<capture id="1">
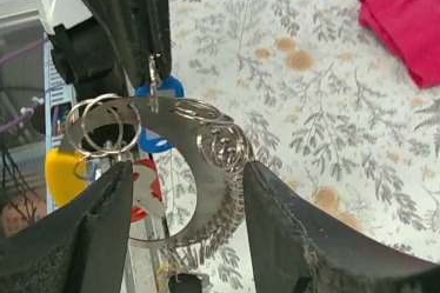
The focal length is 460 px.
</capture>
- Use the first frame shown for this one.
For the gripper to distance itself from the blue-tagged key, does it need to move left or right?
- right
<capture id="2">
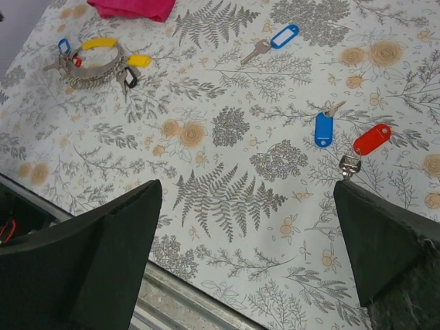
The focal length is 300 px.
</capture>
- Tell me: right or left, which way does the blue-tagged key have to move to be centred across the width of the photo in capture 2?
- left
